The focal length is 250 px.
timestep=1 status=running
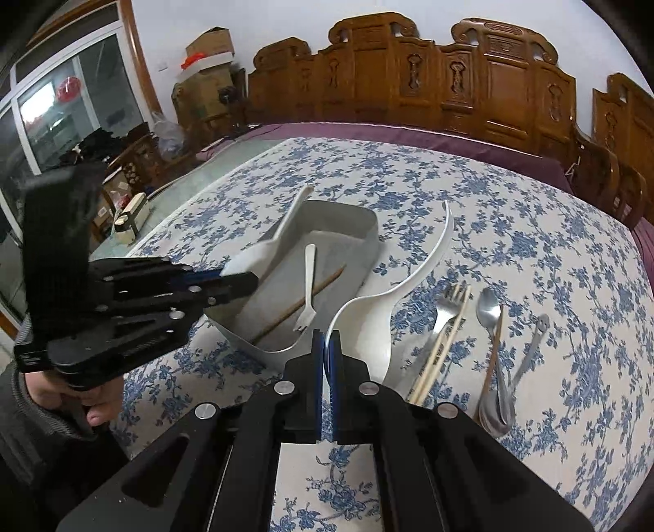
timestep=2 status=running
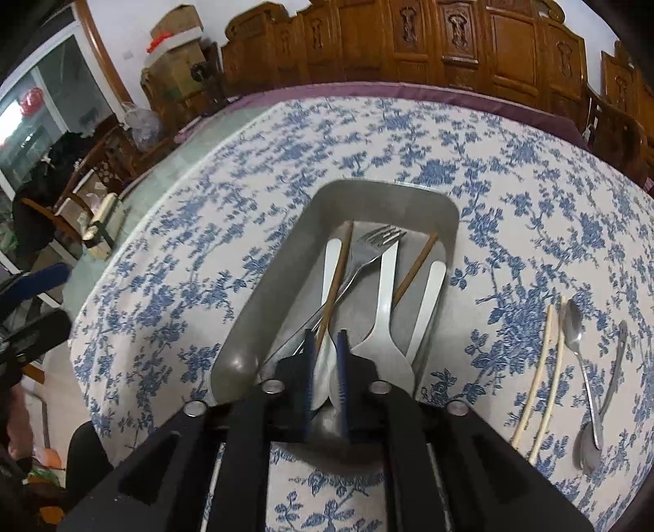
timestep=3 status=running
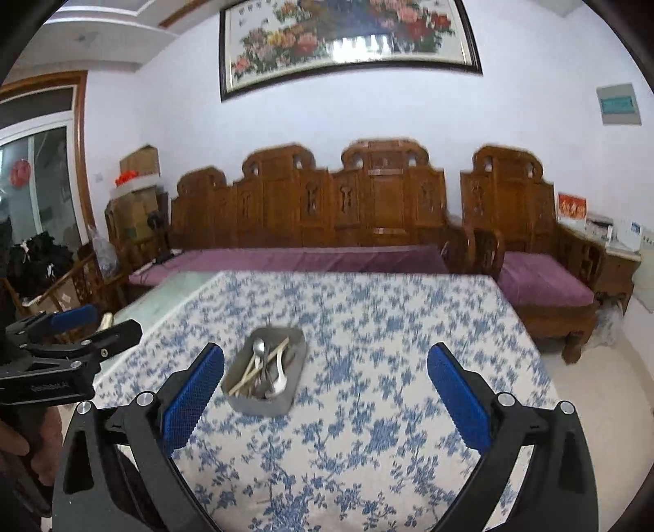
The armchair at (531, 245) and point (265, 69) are 209.7 cm apart.
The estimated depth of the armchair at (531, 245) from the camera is 116.5 cm.
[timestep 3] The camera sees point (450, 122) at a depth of 116.4 cm.
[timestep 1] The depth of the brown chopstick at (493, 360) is 19.5 cm.
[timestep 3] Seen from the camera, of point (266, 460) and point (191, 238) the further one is point (191, 238).
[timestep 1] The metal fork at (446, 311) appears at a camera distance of 23.2 cm.
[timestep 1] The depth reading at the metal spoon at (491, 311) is 23.1 cm.
